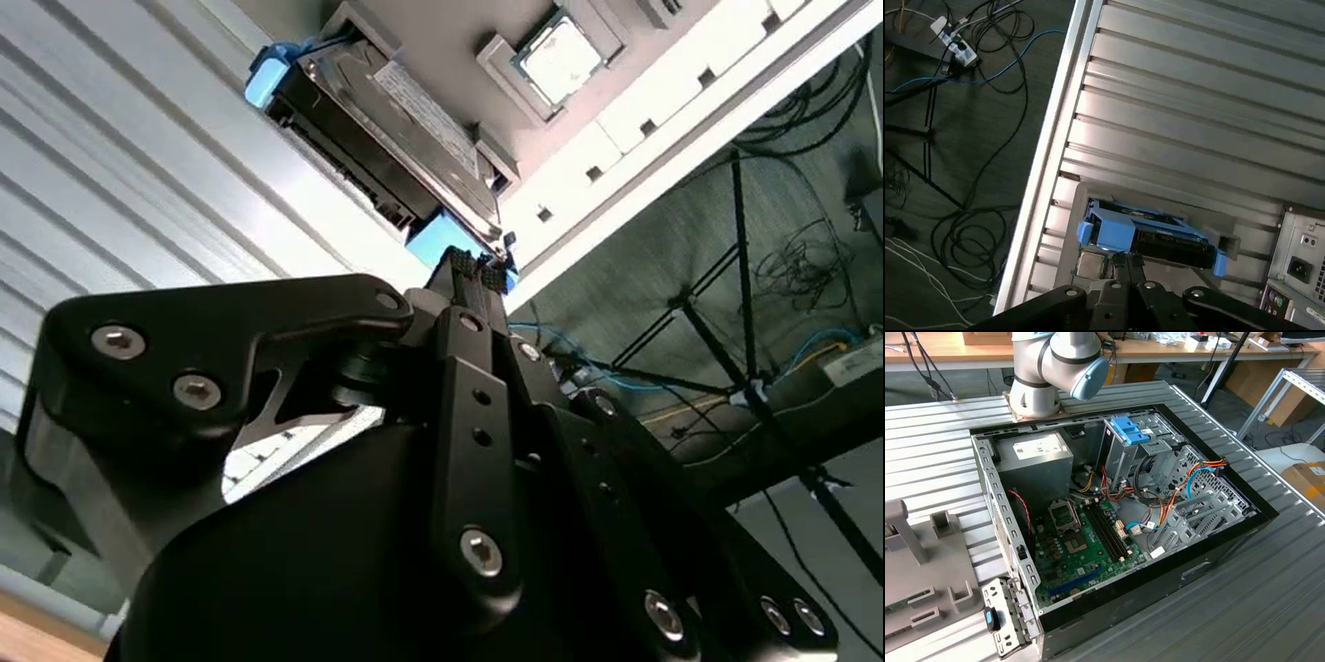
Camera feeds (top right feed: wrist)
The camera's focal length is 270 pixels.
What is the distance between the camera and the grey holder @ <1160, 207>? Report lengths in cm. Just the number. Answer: 35.7
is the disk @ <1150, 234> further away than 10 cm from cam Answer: Yes
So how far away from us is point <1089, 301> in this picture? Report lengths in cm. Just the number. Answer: 11.2
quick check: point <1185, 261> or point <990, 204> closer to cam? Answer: point <1185, 261>
